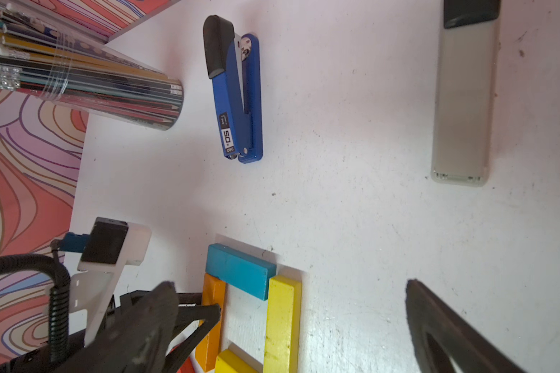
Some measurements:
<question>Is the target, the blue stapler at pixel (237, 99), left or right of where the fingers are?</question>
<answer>Left.</answer>
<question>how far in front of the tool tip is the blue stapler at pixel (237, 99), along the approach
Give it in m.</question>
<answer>About 0.204 m.</answer>
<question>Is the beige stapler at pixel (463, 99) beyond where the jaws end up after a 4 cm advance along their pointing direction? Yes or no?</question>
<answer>Yes.</answer>
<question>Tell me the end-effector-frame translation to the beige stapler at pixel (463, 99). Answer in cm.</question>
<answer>10.2 cm to the right / 5.1 cm up / 8.5 cm forward.</answer>
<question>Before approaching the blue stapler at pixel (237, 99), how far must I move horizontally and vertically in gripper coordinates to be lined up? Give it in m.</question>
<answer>0.067 m to the left / 0.021 m up.</answer>
